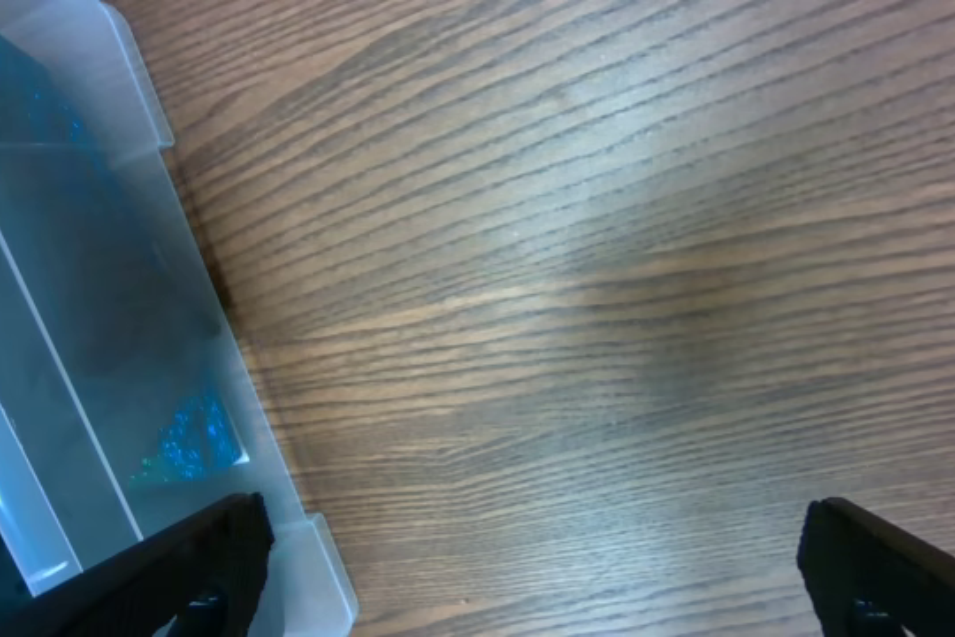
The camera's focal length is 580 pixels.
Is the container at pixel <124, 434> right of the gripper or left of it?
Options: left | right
left
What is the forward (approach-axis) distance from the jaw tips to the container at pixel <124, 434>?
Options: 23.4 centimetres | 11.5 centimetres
11.5 centimetres
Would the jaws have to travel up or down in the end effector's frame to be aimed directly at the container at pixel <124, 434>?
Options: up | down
down
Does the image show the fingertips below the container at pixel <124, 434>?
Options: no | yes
yes
